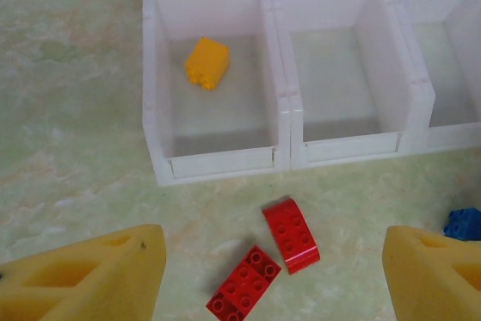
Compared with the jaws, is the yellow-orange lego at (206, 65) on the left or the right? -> left
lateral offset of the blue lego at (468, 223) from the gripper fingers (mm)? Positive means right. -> 179
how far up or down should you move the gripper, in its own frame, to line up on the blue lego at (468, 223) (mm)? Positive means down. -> 166
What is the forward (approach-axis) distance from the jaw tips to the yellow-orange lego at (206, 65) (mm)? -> 255
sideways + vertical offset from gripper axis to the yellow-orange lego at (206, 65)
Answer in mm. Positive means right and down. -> [-71, 52]
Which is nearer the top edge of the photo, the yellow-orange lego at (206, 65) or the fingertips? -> the yellow-orange lego at (206, 65)
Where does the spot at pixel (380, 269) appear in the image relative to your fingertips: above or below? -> below
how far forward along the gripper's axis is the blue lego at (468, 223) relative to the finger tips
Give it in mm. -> 157
